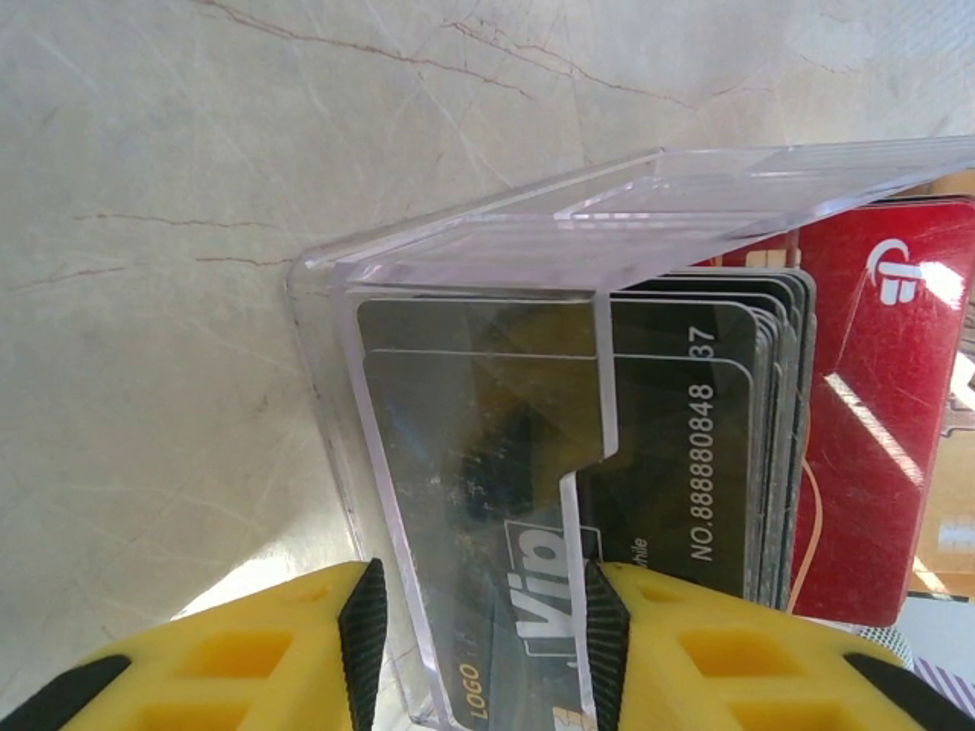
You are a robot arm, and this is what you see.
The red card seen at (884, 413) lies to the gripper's right.
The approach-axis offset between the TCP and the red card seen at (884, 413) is 0.02 m.
